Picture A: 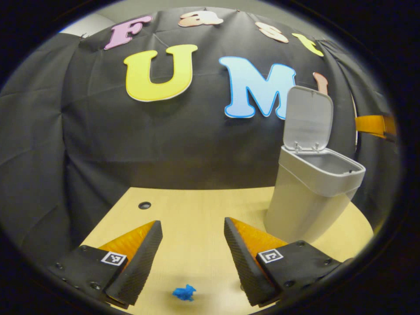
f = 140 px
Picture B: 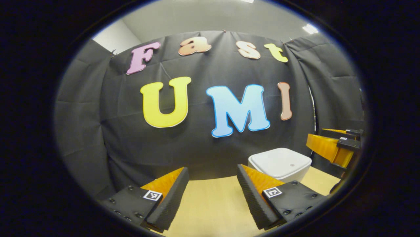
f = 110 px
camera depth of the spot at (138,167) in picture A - 23 inches.
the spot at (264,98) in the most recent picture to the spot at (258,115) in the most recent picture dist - 6 inches.
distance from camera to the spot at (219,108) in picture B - 24 inches.
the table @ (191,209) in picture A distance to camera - 18 inches.
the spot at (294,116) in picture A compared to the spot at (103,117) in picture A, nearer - The spot at (294,116) in picture A.
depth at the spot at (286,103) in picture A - 20 inches.
